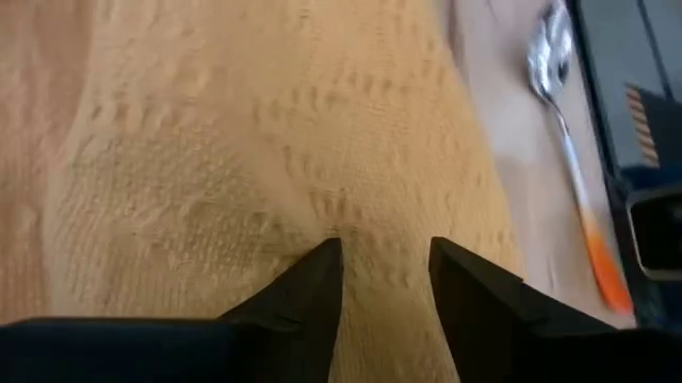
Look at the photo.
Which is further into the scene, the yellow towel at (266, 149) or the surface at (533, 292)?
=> yellow towel at (266, 149)
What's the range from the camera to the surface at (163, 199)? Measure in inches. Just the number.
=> 4.2
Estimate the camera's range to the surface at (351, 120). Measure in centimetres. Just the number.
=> 14.5
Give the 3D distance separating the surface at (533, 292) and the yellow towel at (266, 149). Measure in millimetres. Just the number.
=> 94
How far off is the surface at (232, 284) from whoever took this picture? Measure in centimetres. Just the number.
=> 10.7
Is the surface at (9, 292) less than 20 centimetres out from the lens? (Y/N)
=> Y.
